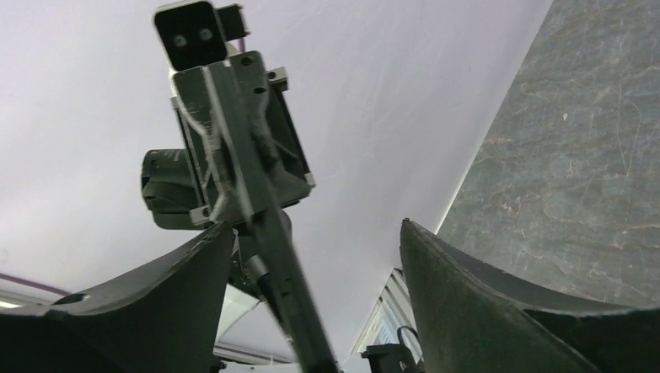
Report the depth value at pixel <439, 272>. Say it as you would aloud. Ten centimetres
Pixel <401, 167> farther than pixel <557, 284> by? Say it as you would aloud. Thirty centimetres
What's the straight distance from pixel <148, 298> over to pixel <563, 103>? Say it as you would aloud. Sixty centimetres
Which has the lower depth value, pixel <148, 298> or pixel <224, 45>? Pixel <148, 298>
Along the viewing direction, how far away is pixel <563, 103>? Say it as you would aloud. Fifty-three centimetres
